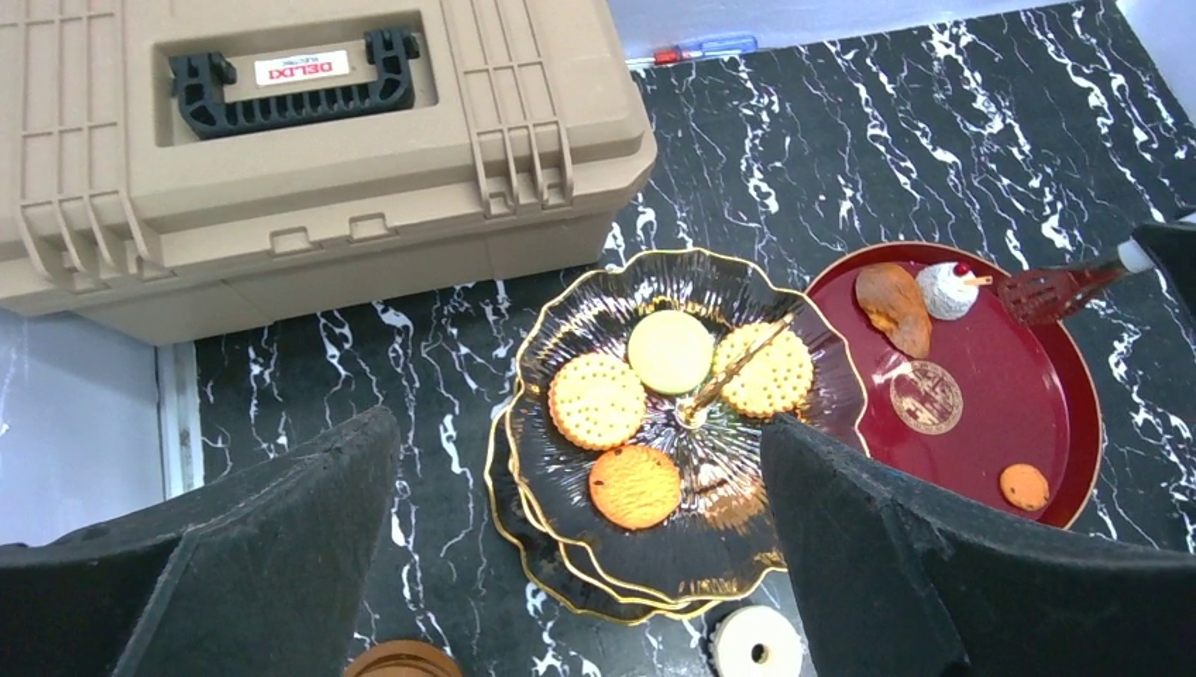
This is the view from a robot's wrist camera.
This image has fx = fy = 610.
To be horizontally centred in the wrist-camera photo, does the red tray at [982, 408] need to move right or left?
a) left b) right
a
To put the rough orange-brown pastry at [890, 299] where the ribbed tan plastic case at [181, 236] is, should it go right or left in the photo?
a) left b) right
a
To place the small white cake at the ribbed tan plastic case at [181, 236], which direction across the image would it travel, left or right?
a) right b) left
b
Does the rough orange-brown pastry measure wider than 2 centimeters?
a) Yes b) No
a
If the robot picked up the rough orange-brown pastry and carried it to the ribbed tan plastic case at [181, 236], would that object end up farther from the camera or closer to it than where it started?
a) closer b) farther
a
If the ribbed tan plastic case at [181, 236] stays put, does the red tray at [982, 408] need a nudge closer to the camera or farther from the camera to meet it?
a) farther b) closer
b
In this photo, which way must the small white cake travel vertically to reach the red tray at [982, 408]: up or down?
a) up b) down
b
